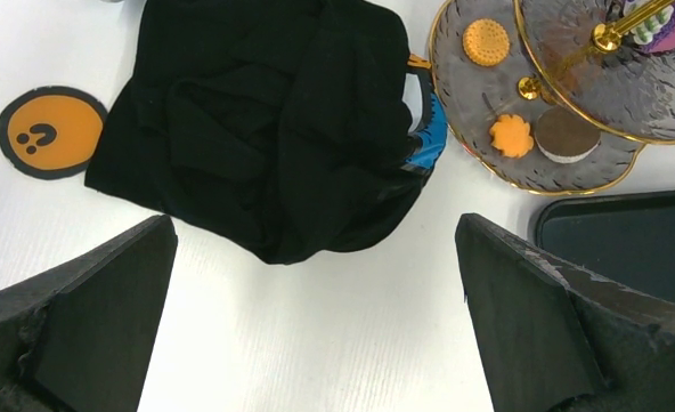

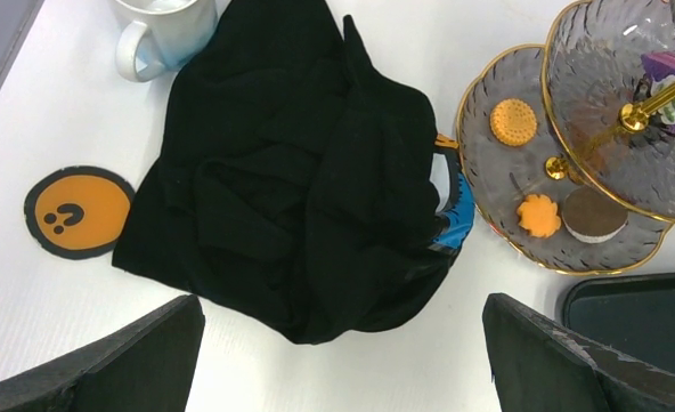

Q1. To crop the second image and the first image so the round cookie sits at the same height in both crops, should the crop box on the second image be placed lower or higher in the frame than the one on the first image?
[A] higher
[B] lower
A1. [B]

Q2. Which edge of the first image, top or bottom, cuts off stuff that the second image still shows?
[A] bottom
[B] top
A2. [B]

